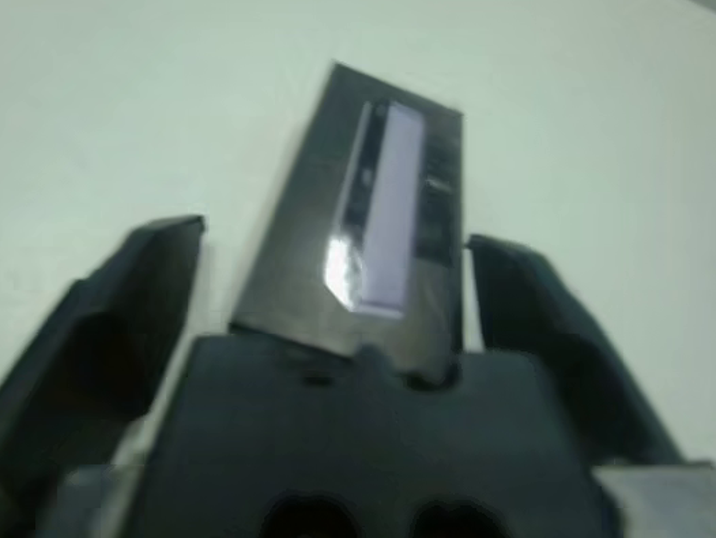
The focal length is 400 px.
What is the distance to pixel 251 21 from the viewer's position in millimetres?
171

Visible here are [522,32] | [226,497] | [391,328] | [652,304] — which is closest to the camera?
[226,497]

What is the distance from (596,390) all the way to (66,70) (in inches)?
6.67

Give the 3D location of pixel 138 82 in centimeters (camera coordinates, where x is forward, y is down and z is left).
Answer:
(13.2, -6.3, 7.4)

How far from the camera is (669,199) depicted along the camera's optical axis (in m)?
0.211

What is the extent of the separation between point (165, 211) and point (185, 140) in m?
0.029

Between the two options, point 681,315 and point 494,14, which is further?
point 494,14

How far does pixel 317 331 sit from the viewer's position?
0.307ft

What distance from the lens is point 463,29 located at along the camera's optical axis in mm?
235

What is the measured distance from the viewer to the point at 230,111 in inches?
5.54

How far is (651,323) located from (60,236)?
0.653ft

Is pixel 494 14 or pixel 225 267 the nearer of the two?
pixel 225 267

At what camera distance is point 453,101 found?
7.52 inches

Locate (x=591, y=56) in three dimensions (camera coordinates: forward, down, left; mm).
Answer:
(278, -143, -157)

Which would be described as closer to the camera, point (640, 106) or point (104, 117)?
point (104, 117)

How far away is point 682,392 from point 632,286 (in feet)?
0.138

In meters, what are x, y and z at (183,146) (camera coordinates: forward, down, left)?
(0.126, -0.039, 0.056)

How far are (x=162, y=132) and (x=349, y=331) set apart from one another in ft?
0.294

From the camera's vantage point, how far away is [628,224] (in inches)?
7.36

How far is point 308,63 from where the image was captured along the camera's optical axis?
16.9 cm

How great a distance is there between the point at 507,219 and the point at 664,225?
0.095 m

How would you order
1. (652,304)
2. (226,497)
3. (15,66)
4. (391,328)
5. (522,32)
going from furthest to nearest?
(522,32) > (652,304) > (15,66) > (391,328) > (226,497)

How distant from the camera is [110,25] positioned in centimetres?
14.2
